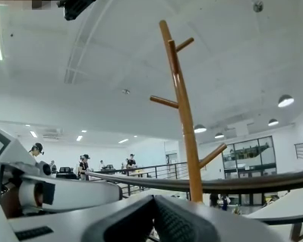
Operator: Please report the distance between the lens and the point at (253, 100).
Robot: 13 ft
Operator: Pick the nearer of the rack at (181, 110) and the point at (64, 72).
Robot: the rack at (181, 110)
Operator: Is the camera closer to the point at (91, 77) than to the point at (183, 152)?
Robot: yes
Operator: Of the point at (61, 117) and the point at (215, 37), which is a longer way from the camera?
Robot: the point at (61, 117)
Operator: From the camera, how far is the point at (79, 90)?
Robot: 10 ft
